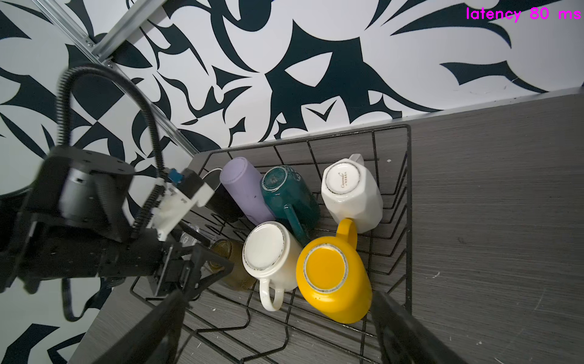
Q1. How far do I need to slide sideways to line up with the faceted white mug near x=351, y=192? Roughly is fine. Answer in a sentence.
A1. Compared with the fingertips, the faceted white mug near x=351, y=192 sits off to the side by 95 millimeters to the right.

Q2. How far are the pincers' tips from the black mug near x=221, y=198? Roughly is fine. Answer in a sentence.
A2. The straight-line distance between the gripper tips and the black mug near x=221, y=198 is 357 millimeters.

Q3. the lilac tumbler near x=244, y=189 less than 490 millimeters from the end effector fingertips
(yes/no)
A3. Yes.

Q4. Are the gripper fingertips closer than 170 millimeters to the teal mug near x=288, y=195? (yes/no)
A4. No.

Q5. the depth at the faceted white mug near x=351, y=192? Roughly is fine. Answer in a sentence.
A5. From the lens, the faceted white mug near x=351, y=192 is about 260 millimeters away.

